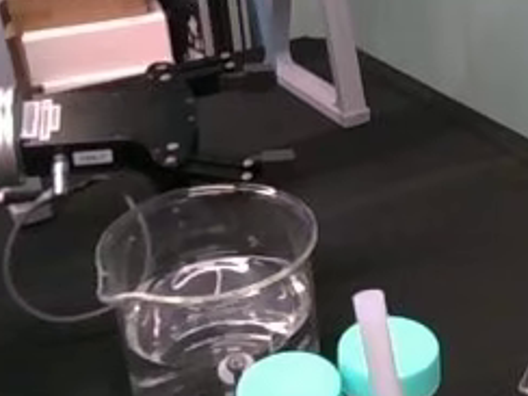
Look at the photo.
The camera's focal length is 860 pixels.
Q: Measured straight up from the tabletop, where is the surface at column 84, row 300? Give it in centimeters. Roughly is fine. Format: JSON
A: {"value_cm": 0}
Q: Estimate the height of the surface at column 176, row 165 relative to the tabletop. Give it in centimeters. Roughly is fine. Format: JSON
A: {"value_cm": 11}
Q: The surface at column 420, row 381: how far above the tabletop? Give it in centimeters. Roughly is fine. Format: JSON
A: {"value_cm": 12}
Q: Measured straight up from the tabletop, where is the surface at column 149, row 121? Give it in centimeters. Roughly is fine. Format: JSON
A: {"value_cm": 12}
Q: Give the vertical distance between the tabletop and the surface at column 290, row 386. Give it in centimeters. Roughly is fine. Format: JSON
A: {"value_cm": 13}
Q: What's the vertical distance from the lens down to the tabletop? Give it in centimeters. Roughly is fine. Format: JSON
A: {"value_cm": 31}
